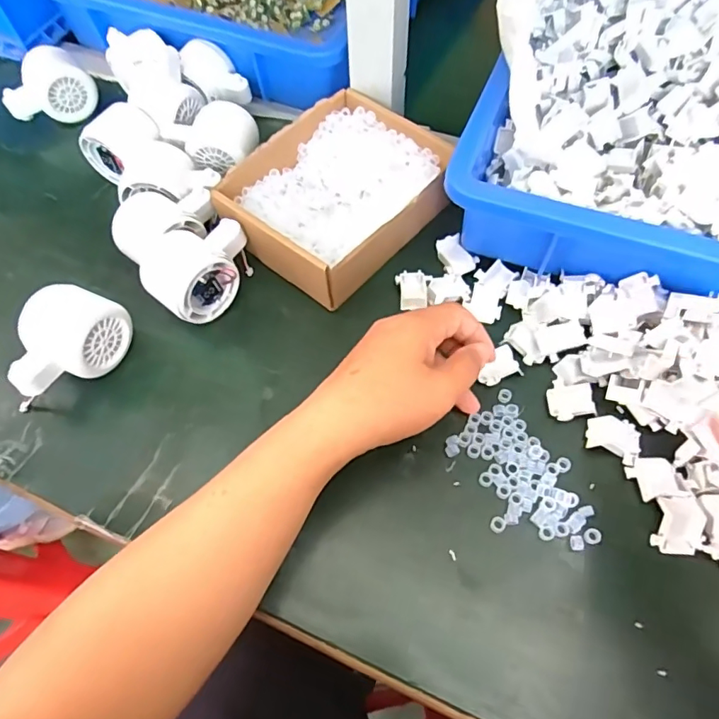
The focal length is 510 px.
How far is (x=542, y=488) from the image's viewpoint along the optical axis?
0.331 m

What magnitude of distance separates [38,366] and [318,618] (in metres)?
0.249

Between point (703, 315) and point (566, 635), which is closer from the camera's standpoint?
point (566, 635)

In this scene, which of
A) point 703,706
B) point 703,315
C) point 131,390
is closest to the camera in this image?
point 703,706

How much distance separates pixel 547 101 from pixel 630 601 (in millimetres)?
381

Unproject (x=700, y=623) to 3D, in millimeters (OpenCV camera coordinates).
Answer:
(198, 153, 299)

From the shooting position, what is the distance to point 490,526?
0.326 m

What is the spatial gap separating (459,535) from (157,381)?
242 mm

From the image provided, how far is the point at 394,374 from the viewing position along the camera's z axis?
296 millimetres

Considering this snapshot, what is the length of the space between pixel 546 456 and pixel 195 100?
441 millimetres

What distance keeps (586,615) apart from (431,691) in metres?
0.101

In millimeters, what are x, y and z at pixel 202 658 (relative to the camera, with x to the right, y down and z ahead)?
(-84, 160, 276)

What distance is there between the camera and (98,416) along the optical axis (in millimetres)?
381

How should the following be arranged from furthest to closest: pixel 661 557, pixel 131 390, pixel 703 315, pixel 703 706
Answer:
pixel 131 390 > pixel 703 315 > pixel 661 557 > pixel 703 706

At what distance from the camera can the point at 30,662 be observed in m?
0.254

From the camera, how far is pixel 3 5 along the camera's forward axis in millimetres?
546

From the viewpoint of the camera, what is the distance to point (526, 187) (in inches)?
14.89

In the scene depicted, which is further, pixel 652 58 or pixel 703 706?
pixel 652 58

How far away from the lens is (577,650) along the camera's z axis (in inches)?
11.50

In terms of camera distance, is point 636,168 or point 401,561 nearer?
point 401,561

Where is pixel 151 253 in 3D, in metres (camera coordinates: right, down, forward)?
(-0.157, -0.080, 0.388)

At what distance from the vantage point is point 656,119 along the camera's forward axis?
407mm

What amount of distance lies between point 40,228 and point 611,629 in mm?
544
